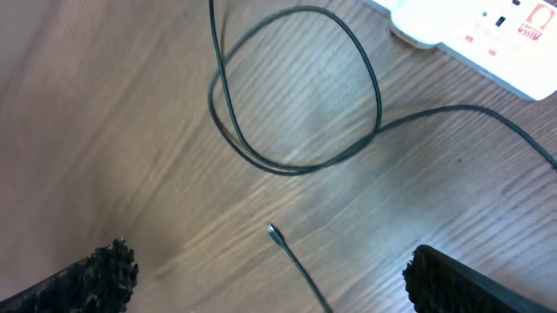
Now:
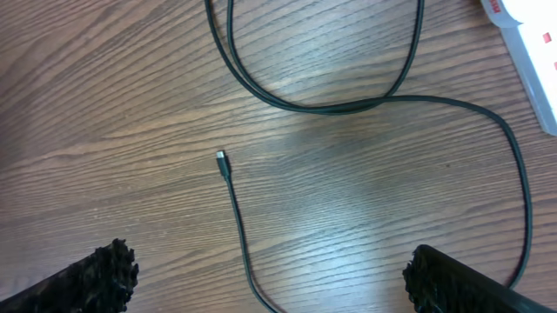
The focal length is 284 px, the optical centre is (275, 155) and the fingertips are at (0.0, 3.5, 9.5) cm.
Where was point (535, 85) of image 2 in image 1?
[486, 72]
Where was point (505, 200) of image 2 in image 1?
[531, 169]
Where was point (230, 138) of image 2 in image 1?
[272, 213]
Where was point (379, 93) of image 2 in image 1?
[369, 130]
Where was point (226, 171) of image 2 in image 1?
[280, 240]
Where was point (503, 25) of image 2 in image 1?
[428, 47]
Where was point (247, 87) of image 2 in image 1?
[266, 169]
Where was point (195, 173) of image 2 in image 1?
[257, 251]
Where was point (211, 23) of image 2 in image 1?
[225, 136]
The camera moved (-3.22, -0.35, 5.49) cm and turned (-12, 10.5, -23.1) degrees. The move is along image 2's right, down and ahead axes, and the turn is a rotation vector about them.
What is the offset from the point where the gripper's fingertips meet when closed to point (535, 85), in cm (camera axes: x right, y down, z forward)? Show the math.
Same point in image 1: (486, 72)
Lens distortion: small
Without the rotation = (486, 72) rotated by (12, -10.5, 23.1) degrees = (448, 95)
Disparity in x = 448 - 535 = -87 px
Pixels from centre = 448 - 275 = 173 px
Depth = (focal length * move right - pixels from centre * move ahead) / disparity = (284 * (-3.22) - 173 * 5.49) / (-87) = (-914.48 - 949.77) / (-87) = -1864.25 / (-87) = 21.4 cm
Right of the camera ≈ 19.9 cm
Down from the camera ≈ -5.3 cm
Offset = (right, down, depth) - fingertips = (19.9, -5.3, 21.4) - (0.0, 3.5, 9.5) = (19.9, -8.8, 11.9) cm
Is that point where the fingertips would close? no
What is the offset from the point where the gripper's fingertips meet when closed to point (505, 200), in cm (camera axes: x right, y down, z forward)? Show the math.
Same point in image 1: (531, 169)
Lens distortion: small
Without the rotation = (531, 169) rotated by (12, -10.5, 23.1) degrees = (436, 189)
Disparity in x = 436 - 505 = -69 px
Pixels from centre = 436 - 275 = 161 px
Depth = (focal length * move right - pixels from centre * move ahead) / disparity = (284 * (-3.22) - 161 * 5.49) / (-69) = (-914.48 - 883.89) / (-69) = -1798.37 / (-69) = 26.1 cm
Right of the camera ≈ 21.4 cm
Down from the camera ≈ 4.2 cm
Offset = (right, down, depth) - fingertips = (21.4, 4.2, 26.1) - (0.0, 3.5, 9.5) = (21.4, 0.7, 16.6) cm
Is that point where the fingertips would close? no
